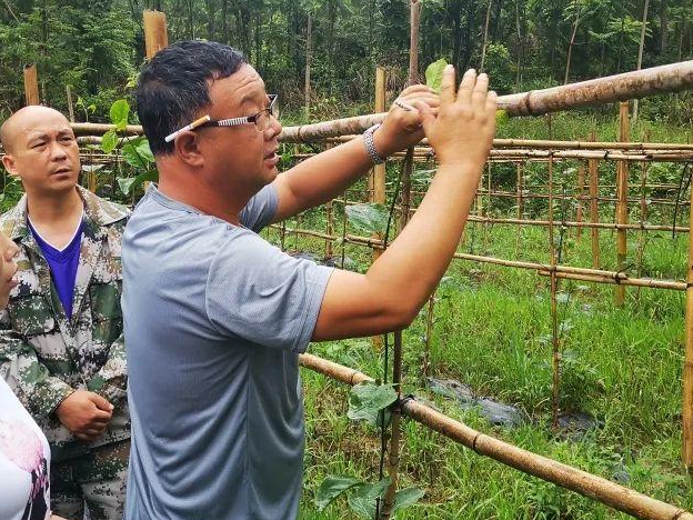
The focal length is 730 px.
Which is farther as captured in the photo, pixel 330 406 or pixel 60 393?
pixel 330 406

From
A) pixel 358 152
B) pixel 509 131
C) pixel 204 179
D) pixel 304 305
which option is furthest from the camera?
pixel 509 131

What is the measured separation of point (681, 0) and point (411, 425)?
2090cm

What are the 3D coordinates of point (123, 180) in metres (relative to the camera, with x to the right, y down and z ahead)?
(-0.90, -0.32, 2.95)

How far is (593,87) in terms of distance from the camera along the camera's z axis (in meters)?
1.27

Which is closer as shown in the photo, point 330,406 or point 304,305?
point 304,305

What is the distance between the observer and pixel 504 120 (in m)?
1.37

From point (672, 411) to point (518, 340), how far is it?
4.11ft

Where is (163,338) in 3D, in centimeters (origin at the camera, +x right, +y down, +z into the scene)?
(-30, 13, 122)

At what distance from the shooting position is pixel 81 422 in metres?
2.08

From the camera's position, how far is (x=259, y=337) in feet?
3.60

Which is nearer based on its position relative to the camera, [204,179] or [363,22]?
[204,179]

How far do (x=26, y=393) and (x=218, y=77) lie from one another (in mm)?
1276

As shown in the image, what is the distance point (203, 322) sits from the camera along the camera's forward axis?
117cm

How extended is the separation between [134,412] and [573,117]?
17.7 metres

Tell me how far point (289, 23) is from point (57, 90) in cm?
782

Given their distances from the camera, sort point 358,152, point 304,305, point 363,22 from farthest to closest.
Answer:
point 363,22 → point 358,152 → point 304,305

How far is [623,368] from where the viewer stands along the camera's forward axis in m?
4.66

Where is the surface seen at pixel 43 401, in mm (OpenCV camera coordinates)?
(-850, 398, 2077)

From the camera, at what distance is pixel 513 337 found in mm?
5237

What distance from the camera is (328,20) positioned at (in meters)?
20.9

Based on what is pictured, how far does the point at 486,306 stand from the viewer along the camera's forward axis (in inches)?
240

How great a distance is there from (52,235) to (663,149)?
141 inches
